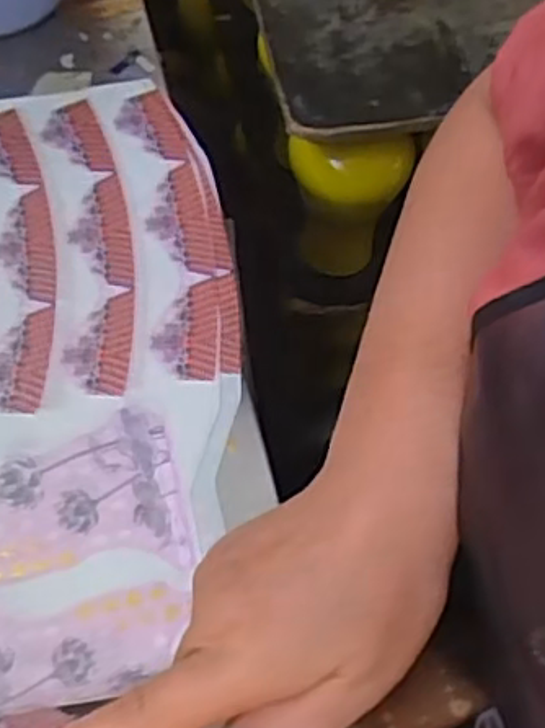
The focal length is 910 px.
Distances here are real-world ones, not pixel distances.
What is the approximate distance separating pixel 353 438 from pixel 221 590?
0.079 meters

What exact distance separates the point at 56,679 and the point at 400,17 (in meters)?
0.561

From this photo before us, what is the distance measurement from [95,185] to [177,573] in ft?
0.789

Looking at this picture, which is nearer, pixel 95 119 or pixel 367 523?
pixel 367 523

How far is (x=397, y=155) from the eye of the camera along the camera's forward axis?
74.3cm

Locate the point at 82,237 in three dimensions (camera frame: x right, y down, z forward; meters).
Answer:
(-0.108, -0.073, 0.526)

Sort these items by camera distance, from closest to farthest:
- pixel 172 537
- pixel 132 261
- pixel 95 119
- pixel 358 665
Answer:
pixel 358 665, pixel 172 537, pixel 132 261, pixel 95 119

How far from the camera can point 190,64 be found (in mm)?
1156

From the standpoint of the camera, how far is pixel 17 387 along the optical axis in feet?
1.557

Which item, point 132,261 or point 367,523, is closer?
point 367,523

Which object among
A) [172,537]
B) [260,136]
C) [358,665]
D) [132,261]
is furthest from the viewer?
[260,136]

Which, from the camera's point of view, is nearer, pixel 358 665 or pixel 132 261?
pixel 358 665

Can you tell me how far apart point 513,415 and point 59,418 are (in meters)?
0.255

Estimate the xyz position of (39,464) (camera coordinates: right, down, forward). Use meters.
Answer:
(-0.114, 0.049, 0.454)

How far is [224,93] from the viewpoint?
1157 millimetres

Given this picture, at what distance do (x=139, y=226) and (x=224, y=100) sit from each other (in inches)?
26.81

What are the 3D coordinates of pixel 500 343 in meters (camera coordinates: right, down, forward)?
(0.075, -0.007, 0.294)

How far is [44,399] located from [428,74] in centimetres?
40.4

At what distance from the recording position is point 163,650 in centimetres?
41.3

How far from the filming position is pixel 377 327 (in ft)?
1.271

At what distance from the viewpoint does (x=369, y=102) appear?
2.216 ft

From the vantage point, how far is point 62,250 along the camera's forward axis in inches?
20.57

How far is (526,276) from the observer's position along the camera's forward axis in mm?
320
